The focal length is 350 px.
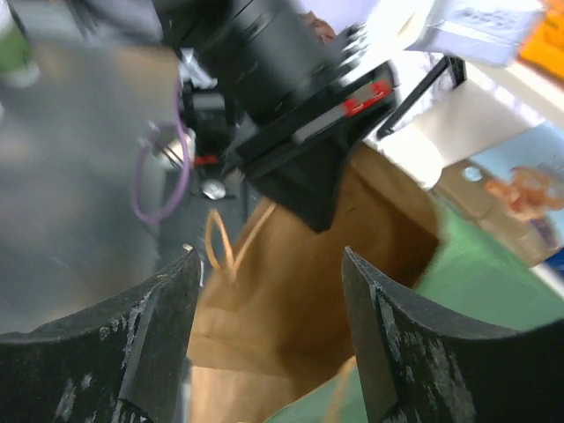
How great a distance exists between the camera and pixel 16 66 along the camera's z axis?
57.1 cm

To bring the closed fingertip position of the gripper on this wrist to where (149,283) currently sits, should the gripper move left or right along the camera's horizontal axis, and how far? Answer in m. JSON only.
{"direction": "left", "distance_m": 0.036}

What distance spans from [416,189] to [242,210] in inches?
13.13

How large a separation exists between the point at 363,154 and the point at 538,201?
427 millimetres

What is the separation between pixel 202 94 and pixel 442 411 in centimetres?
43.2

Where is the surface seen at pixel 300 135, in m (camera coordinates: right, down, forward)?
(0.008, -0.039, 0.175)

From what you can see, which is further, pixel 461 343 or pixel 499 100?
pixel 499 100

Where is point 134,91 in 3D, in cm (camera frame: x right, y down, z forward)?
(-26.5, -21.5, 60.6)

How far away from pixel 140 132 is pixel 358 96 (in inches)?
19.71

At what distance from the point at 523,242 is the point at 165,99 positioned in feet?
1.985

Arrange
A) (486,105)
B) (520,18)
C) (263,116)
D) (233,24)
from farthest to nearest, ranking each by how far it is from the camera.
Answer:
1. (486,105)
2. (263,116)
3. (233,24)
4. (520,18)

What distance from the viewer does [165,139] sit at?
1.863 ft

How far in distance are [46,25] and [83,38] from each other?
0.242ft

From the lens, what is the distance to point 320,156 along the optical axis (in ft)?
0.658

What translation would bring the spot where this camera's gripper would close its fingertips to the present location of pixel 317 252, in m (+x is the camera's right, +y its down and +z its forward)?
(0.032, 0.010, 0.118)

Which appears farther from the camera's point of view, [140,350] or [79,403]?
[140,350]

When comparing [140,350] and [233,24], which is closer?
[140,350]

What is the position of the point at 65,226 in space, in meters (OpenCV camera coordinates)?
(-0.313, 0.019, 0.490)

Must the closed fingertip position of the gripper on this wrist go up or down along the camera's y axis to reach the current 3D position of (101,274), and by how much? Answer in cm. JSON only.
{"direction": "down", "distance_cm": 6.4}

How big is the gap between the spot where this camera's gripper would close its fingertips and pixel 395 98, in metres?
0.095

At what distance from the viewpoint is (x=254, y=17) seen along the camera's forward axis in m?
0.151

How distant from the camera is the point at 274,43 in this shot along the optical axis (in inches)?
6.16

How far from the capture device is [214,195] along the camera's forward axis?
0.529 metres

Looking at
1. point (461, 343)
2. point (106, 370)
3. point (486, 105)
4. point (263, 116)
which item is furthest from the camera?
point (486, 105)

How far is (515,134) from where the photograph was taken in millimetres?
593

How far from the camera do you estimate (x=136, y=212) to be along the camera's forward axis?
50.8 centimetres

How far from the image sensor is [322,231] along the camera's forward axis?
0.825 feet
